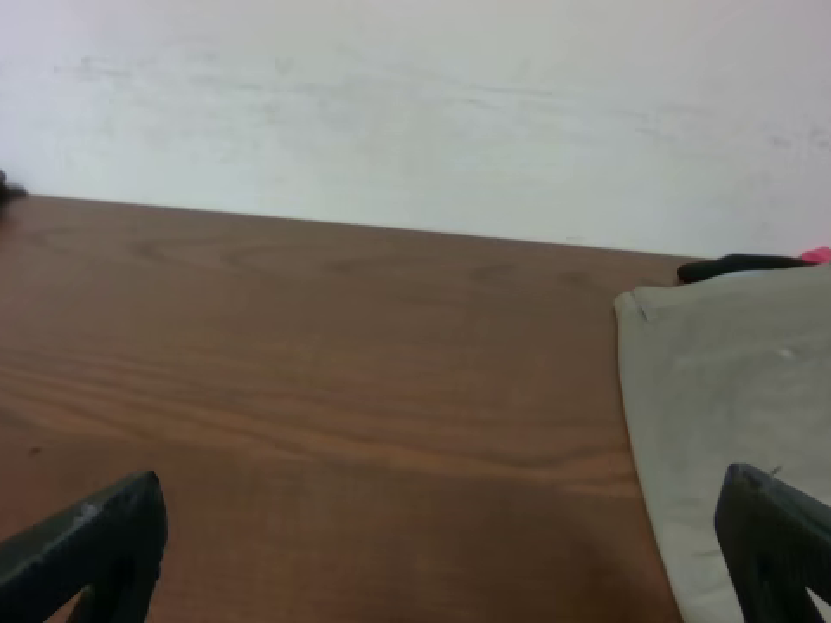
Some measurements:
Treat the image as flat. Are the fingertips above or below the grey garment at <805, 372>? Below.
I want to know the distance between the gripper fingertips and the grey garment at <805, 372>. ~40.8 cm.
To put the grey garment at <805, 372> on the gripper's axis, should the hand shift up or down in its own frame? Down.
